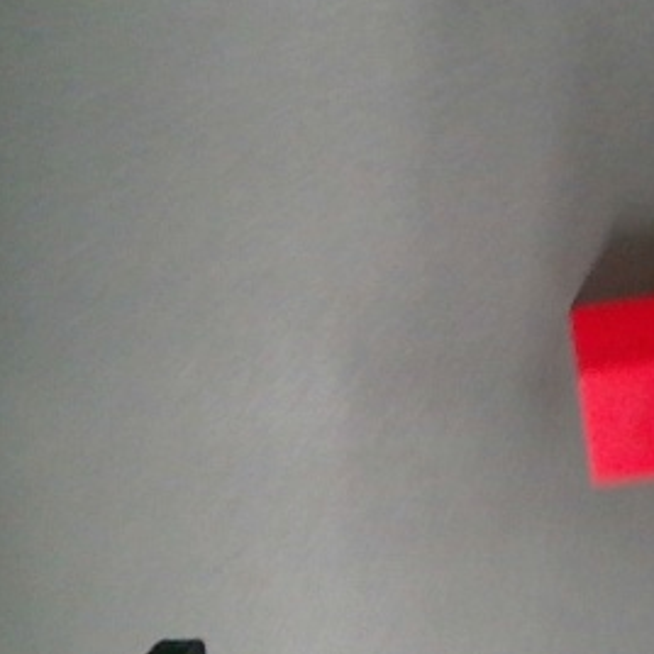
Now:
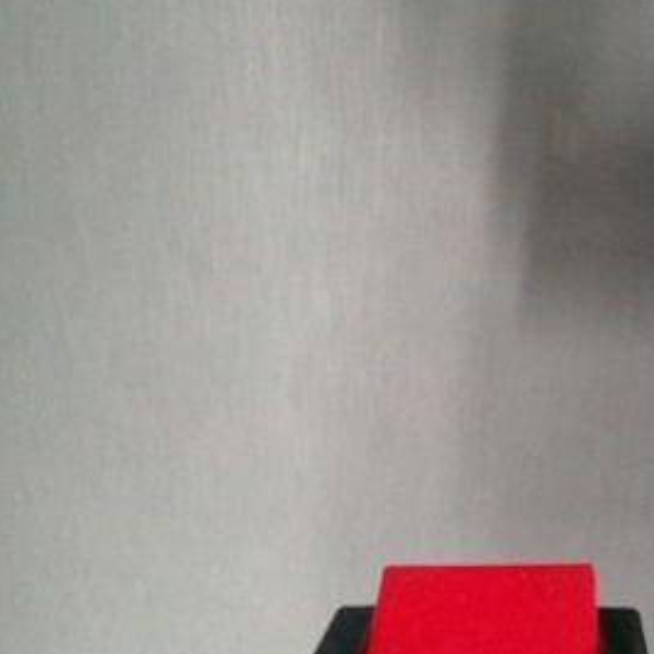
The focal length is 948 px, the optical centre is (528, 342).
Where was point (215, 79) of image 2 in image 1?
[227, 571]
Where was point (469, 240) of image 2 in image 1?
[384, 639]
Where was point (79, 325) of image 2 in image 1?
out of view
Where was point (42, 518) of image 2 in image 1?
out of view
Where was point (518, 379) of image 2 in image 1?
out of view
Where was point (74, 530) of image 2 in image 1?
out of view
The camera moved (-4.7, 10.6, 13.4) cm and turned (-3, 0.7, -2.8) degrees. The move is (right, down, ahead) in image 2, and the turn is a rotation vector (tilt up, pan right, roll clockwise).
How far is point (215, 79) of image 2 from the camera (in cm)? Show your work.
Match in image 1: (227, 571)
Lens distortion: small
Corrected for the turn = (227, 571) rotated by (3, -0.7, 2.8) degrees = (208, 505)
Disparity in y = 505 - 79 = 426 px
Pixels from centre = 505 - 342 = 163 px
Depth = (focal length * move down - pixels from centre * move ahead) / disparity = (948 * 10.6 - 163 * 13.4) / 426 = (10048.8 - 2184.2) / 426 = 7864.6 / 426 = 18.5 cm
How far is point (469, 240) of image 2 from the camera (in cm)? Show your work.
Match in image 1: (384, 639)
Lens distortion: small
Corrected for the turn = (384, 639) rotated by (3, -0.7, 2.8) degrees = (361, 578)
Disparity in y = 578 - 240 = 338 px
Pixels from centre = 578 - 342 = 236 px
Depth = (focal length * move down - pixels from centre * move ahead) / disparity = (948 * 10.6 - 236 * 13.4) / 338 = (10048.8 - 3162.4) / 338 = 6886.4 / 338 = 20.4 cm
